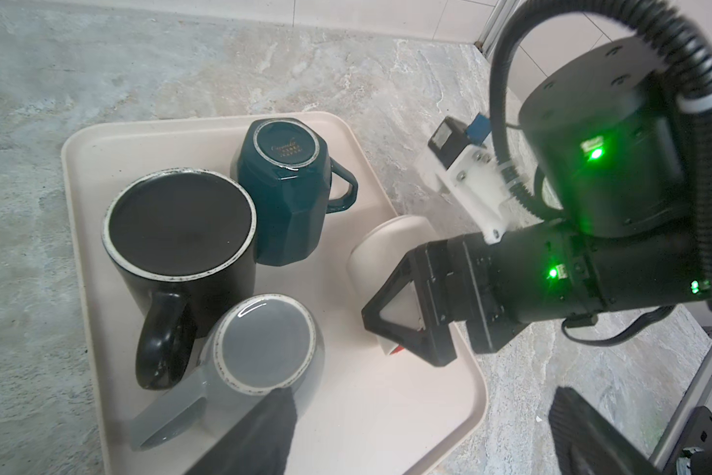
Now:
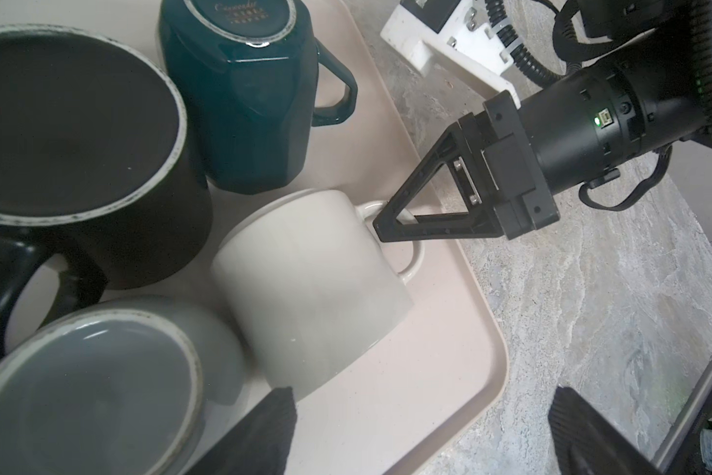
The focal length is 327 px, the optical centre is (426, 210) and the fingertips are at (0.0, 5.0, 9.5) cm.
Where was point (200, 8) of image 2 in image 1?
[263, 149]
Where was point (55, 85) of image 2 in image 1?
[186, 201]
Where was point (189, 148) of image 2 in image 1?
[255, 234]
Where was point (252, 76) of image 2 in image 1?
[291, 186]
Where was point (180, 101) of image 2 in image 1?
[252, 206]
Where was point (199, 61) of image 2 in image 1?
[259, 179]
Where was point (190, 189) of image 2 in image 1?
[251, 260]
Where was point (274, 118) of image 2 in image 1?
[303, 211]
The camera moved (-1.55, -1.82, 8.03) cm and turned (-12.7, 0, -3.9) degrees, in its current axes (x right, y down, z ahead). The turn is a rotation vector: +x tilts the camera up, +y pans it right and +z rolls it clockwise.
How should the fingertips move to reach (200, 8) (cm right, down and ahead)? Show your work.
Match in image 1: (263, 149)
Lens distortion: small
Corrected for the turn = (263, 149) rotated by (12.7, 0, 3.9) degrees = (258, 57)
Disparity in x = 258 - 200 = 58 px
Pixels from centre = 258 - 426 = -168 px
Depth = (focal length * move right - pixels from centre * move ahead) / disparity = (327 * (-1.55) - (-168) * 8.03) / 58 = (-506.85 - (-1349.04)) / 58 = 842.19 / 58 = 14.5 cm
Right of the camera ~ -10.0 cm
Down from the camera ~ -8.4 cm
From the fingertips = (right, down, depth) - fingertips = (-10.0, -8.4, 14.5) - (0.0, 5.0, 9.5) = (-10.0, -13.4, 5.0) cm
Would the fingertips close on that exact spot? no
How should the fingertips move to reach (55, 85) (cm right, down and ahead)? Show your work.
Match in image 1: (186, 201)
Lens distortion: small
Corrected for the turn = (186, 201) rotated by (12.7, 0, 3.9) degrees = (181, 110)
Disparity in x = 181 - 55 = 126 px
Pixels from centre = 181 - 426 = -245 px
Depth = (focal length * move right - pixels from centre * move ahead) / disparity = (327 * (-1.55) - (-245) * 8.03) / 126 = (-506.85 - (-1967.35)) / 126 = 1460.5 / 126 = 11.6 cm
Right of the camera ~ -13.1 cm
Down from the camera ~ -4.2 cm
From the fingertips = (right, down, depth) - fingertips = (-13.1, -4.2, 11.6) - (0.0, 5.0, 9.5) = (-13.1, -9.2, 2.1) cm
Would the fingertips close on that exact spot? no
